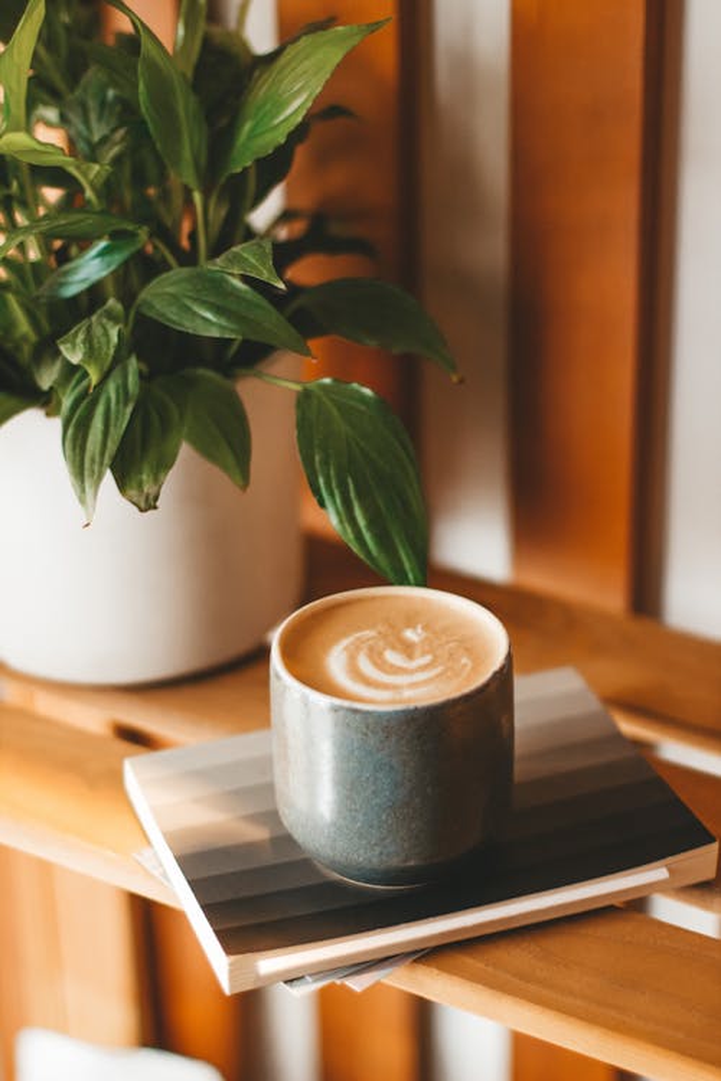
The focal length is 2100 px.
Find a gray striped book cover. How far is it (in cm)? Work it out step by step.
Position in the image: (509, 885)
Endpoints: (167, 872), (691, 816)
Apparent size = √((691 - 167)² + (872 - 816)²) = 527 px
Real size ≈ 18.8 cm
Distance = focal length · real size / apparent size = 2100 · 18.8 / 527 = 74.9 cm
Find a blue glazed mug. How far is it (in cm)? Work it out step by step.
Position in the image: (392, 731)
Endpoints: (392, 587), (392, 884)
Apparent size = 884 - 587 = 297 px
Real size ≈ 10.1 cm
Distance = focal length · real size / apparent size = 2100 · 10.1 / 297 = 71.4 cm
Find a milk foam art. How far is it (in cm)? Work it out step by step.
Position in the image: (397, 663)
Endpoints: (326, 665), (472, 663)
Apparent size = √((472 - 326)² + (665 - 663)²) = 146 px
Real size ≈ 5.0 cm
Distance = focal length · real size / apparent size = 2100 · 5.0 / 146 = 71.9 cm
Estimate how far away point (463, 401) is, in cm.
97.0
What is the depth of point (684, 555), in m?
0.94
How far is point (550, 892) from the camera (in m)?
0.73
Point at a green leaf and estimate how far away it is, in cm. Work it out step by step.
Position in the image: (364, 476)
Endpoints: (320, 379), (414, 584)
Apparent size = √((414 - 320)² + (584 - 379)²) = 226 px
Real size ≈ 8.3 cm
Distance = focal length · real size / apparent size = 2100 · 8.3 / 226 = 77.1 cm
